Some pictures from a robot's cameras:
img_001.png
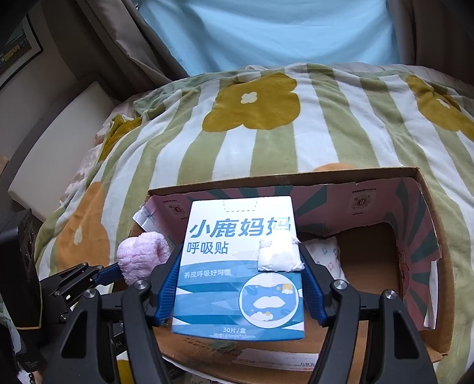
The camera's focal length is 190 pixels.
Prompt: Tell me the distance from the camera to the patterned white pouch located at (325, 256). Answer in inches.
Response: The depth is 6.4 inches.

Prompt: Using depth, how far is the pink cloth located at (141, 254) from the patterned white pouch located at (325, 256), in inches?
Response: ~6.9 inches

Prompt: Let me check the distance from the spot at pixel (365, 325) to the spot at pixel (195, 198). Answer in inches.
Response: ~9.8 inches

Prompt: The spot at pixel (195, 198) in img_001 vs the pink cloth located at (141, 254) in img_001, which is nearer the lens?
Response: Should be the pink cloth located at (141, 254) in img_001.

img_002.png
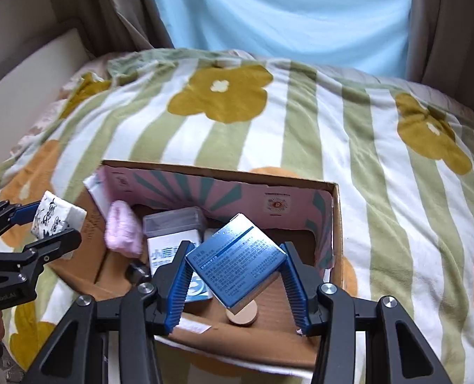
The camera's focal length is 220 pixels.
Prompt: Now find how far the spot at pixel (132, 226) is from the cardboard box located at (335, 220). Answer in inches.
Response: Roughly 9.9 inches in a straight line.

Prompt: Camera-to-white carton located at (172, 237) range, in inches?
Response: 9.9 inches, roughly.

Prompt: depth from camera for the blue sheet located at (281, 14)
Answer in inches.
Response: About 24.9 inches from the camera.

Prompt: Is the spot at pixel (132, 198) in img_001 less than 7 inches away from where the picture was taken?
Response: No

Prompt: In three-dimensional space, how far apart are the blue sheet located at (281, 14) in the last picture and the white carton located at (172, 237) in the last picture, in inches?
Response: I get 35.3 inches.

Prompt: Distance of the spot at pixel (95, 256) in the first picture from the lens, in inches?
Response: 12.5 inches from the camera.

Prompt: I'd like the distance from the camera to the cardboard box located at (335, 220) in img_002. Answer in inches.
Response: I'd estimate 7.2 inches.

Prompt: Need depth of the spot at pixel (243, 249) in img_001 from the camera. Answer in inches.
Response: Roughly 3.7 inches from the viewpoint.

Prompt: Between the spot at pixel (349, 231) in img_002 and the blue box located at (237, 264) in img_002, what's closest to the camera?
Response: Looks like the blue box located at (237, 264) in img_002.

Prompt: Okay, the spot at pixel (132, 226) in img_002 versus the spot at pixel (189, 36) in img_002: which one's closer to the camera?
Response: The closer one is the spot at pixel (132, 226) in img_002.

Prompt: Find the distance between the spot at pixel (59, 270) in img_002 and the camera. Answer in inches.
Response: The spot at pixel (59, 270) in img_002 sits about 6.8 inches away.

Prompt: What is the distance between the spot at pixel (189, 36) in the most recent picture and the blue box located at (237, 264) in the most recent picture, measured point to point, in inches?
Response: Looks like 41.8 inches.

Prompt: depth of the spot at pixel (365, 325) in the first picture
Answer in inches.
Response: Its depth is about 5.0 inches.

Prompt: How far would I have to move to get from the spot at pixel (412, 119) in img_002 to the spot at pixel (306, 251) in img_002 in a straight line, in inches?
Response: It comes to 17.5 inches.

